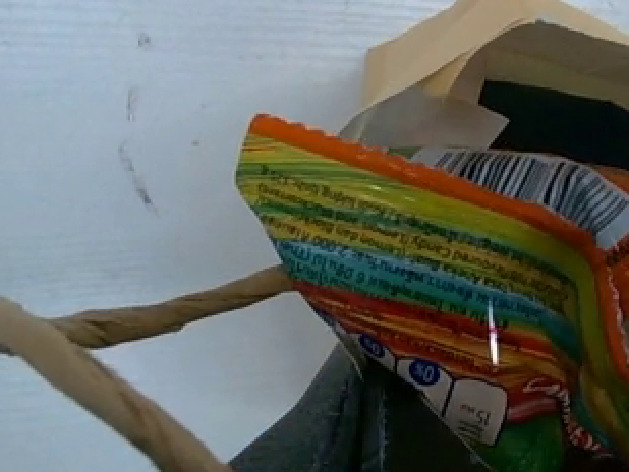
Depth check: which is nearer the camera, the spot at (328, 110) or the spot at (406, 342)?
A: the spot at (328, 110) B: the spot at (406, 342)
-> B
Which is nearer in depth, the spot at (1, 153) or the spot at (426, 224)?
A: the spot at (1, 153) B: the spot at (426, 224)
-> B
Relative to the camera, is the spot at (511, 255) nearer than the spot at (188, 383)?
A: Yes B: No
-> A
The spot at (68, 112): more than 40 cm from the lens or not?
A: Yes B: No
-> B
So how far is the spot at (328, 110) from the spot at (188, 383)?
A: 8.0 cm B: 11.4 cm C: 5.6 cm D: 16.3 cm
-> B
